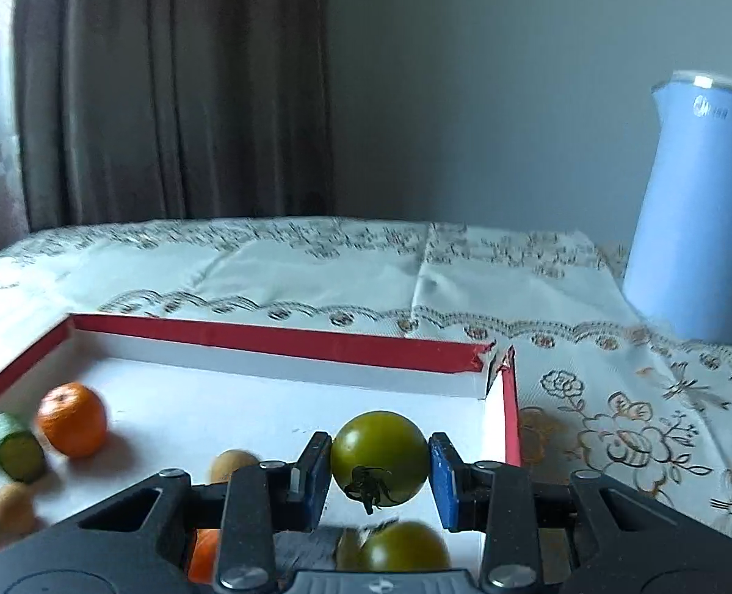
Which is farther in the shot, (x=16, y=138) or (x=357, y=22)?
(x=357, y=22)

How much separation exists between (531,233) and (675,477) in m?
0.409

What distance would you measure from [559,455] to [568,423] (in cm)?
3.0

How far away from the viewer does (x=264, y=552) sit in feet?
0.200

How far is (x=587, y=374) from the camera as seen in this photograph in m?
0.290

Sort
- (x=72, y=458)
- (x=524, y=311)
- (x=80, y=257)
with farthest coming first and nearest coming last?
(x=80, y=257) → (x=524, y=311) → (x=72, y=458)

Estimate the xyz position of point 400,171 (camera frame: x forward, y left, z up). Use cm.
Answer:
(119.3, -9.1, 33.9)

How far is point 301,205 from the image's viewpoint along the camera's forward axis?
1.323m

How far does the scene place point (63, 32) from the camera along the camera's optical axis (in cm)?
60.4

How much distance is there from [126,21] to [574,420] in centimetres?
99.5

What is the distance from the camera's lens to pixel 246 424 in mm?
246

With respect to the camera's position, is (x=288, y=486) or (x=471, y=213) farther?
(x=471, y=213)

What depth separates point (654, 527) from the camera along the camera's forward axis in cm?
6.3

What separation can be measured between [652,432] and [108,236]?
67.1 centimetres

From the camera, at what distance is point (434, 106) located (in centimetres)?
108.2

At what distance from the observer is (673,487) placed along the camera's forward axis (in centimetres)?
18.9

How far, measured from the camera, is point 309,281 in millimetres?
427

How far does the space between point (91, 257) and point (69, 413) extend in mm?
384

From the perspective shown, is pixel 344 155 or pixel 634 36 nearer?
pixel 634 36

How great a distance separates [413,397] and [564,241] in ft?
1.223

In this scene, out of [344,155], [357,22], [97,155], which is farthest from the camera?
[344,155]

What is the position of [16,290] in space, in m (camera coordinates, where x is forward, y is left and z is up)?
(0.437, 0.426, 0.018)

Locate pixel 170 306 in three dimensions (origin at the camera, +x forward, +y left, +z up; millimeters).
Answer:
(387, 177, -6)
